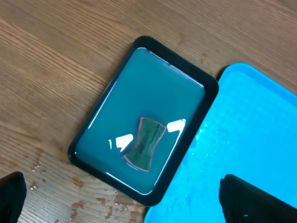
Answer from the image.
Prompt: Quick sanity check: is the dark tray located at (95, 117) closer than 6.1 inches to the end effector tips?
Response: No

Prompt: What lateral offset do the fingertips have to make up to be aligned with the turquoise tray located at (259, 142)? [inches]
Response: Right by 11.3 inches

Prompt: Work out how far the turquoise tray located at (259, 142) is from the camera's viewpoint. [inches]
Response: 16.7 inches

